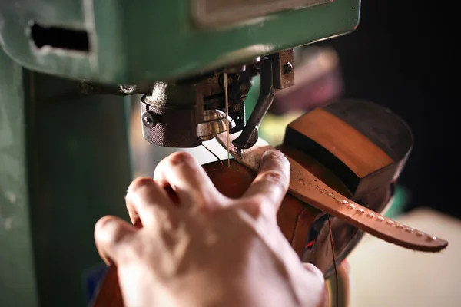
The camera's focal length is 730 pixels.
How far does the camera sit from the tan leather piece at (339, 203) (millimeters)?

I'd estimate 432 millimeters.

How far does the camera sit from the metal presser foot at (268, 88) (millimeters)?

I'd estimate 450 millimeters.

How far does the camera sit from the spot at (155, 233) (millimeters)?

I'd estimate 373 millimeters.

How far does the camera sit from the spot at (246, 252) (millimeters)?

I'd estimate 372 millimeters.

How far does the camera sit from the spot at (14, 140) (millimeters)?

I'd estimate 468 millimeters.

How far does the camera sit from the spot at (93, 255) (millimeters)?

I'd estimate 545 millimeters.

